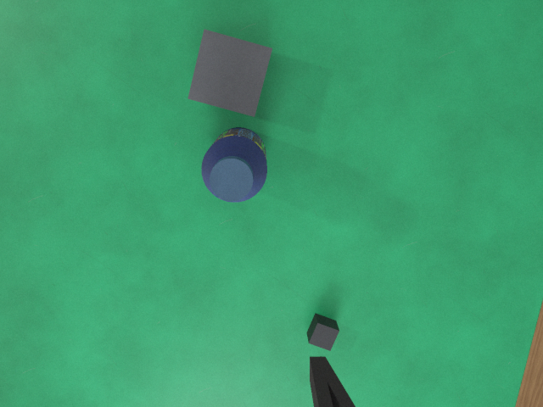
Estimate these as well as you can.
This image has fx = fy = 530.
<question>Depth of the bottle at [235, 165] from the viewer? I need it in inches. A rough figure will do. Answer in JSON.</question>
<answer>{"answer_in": 14}</answer>
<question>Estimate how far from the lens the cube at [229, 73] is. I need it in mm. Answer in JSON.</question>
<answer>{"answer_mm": 434}</answer>
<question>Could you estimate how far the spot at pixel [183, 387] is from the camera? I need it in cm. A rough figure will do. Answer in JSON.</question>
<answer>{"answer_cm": 56}</answer>
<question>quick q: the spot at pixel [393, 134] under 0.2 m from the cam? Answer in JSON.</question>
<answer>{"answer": false}</answer>
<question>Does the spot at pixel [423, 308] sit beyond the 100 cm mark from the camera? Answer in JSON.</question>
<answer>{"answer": false}</answer>
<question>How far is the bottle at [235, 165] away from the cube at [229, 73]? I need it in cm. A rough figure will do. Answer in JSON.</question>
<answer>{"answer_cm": 11}</answer>
